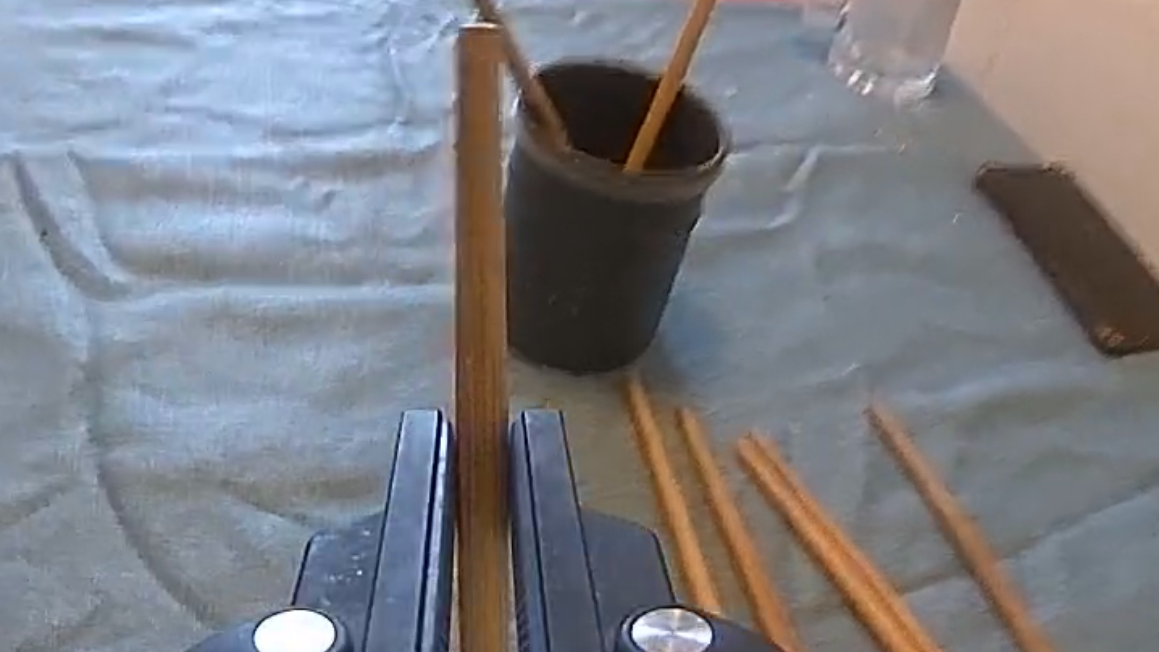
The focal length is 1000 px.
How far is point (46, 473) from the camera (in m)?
0.314
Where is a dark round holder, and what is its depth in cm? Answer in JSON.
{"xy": [614, 223], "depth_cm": 35.0}
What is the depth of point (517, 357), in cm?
39.8
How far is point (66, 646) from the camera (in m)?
0.261
